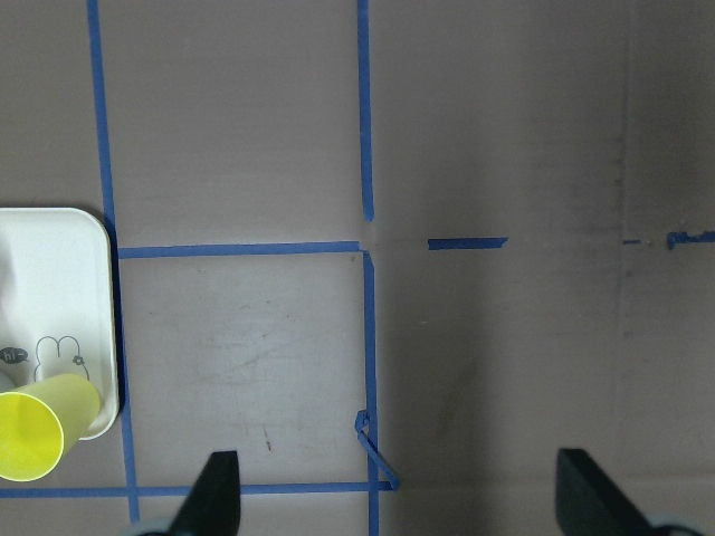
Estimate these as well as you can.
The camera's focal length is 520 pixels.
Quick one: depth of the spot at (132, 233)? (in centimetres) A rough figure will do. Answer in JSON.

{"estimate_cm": 48}

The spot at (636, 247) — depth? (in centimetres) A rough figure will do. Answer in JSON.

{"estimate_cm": 48}

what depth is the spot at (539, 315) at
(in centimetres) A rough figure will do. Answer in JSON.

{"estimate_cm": 49}

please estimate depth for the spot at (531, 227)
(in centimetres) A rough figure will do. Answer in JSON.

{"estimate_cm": 48}

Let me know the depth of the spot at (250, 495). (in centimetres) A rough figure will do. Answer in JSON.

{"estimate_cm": 51}

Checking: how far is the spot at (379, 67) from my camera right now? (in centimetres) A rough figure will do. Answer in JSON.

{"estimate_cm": 46}

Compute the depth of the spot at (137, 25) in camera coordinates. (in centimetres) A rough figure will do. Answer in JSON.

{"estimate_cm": 46}

